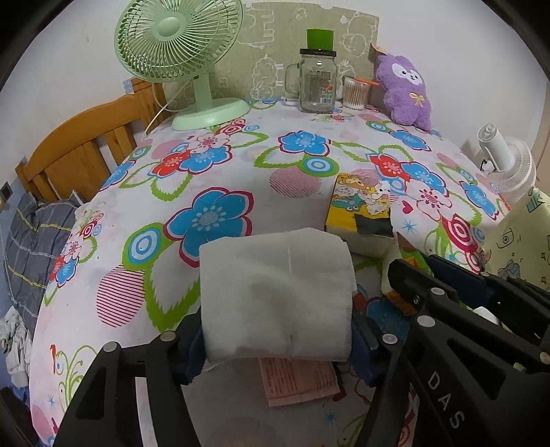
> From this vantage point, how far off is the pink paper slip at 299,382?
That's 94 millimeters.
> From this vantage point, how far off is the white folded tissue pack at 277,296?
That's 92 millimeters.
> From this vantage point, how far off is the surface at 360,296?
That's 132 millimeters.
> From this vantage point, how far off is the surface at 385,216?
That's 147 millimeters.
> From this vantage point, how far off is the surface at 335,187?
That's 173 millimeters.
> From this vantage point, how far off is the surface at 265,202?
That's 194 millimeters.
